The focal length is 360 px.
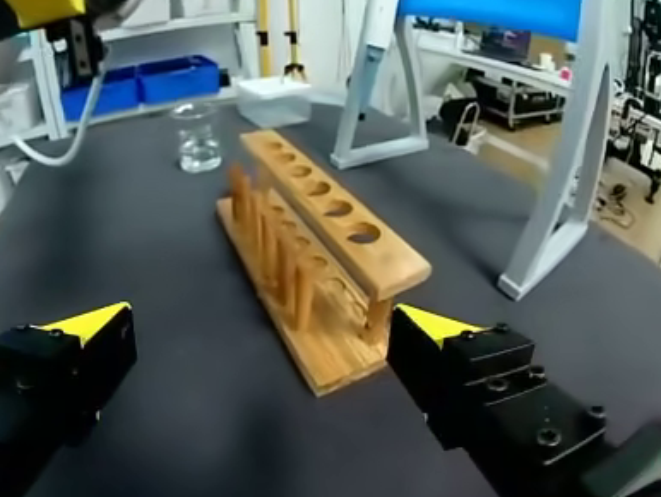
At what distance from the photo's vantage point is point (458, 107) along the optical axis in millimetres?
1518

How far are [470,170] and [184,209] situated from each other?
381 millimetres

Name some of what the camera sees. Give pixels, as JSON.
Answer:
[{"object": "small glass beaker", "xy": [197, 141]}, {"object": "rack", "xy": [317, 235]}]

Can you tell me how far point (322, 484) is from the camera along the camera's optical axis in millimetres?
169

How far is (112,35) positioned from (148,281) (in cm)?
166.9

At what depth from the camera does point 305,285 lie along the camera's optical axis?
0.696ft

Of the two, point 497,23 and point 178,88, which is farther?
point 178,88

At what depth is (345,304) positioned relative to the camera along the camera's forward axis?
265 mm

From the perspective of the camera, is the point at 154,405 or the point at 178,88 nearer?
the point at 154,405

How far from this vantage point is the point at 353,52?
252.9 cm

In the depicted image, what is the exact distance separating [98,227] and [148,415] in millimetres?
251

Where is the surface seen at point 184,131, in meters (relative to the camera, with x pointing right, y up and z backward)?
(-0.186, 0.148, -0.418)

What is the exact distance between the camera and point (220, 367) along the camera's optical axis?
0.23 meters

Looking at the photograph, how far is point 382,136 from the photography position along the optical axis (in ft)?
1.90

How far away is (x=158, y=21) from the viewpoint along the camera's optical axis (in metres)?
1.33

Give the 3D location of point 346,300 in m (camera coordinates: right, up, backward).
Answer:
(0.013, -0.039, -0.267)

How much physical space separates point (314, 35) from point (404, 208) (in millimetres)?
2418

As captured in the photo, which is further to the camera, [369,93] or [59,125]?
[59,125]
